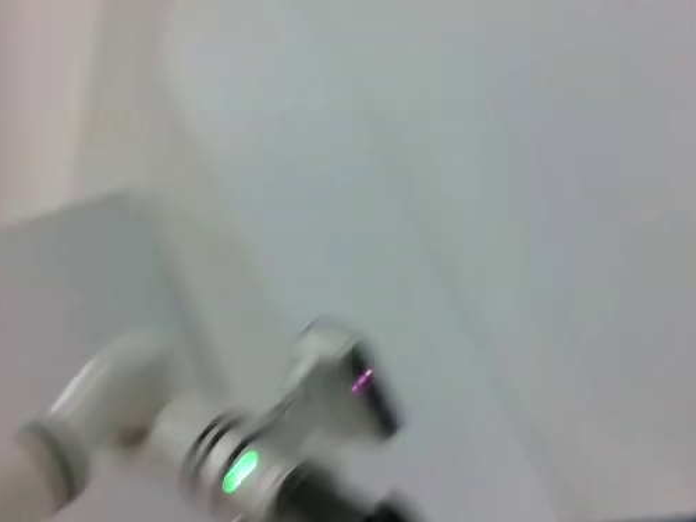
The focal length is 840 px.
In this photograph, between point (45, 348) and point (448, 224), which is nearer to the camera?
point (448, 224)

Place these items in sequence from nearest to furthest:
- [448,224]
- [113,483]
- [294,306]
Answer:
[448,224], [294,306], [113,483]

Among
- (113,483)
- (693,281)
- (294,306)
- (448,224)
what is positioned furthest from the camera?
(113,483)

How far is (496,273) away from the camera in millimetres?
729

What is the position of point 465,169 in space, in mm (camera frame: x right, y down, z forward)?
(101, -79, 722)

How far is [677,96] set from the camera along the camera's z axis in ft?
1.739

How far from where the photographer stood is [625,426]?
25.57 inches

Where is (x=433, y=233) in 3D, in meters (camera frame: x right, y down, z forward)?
(0.081, -0.026, 0.790)

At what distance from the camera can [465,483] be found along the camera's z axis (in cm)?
87.2

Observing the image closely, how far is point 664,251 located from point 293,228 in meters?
0.542

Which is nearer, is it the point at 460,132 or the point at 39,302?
the point at 460,132

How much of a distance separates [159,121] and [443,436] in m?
0.695

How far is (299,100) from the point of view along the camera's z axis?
3.039 ft

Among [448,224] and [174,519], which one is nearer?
[448,224]

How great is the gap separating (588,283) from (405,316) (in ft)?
0.886

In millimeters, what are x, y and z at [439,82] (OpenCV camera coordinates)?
(77, -151, 716)

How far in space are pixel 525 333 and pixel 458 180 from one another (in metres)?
0.144

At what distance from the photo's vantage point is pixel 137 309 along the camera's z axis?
1.572m

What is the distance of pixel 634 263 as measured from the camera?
0.597 m

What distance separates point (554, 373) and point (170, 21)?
746 millimetres

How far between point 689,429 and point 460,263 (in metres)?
0.250

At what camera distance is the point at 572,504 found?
734mm

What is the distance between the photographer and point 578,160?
24.07 inches
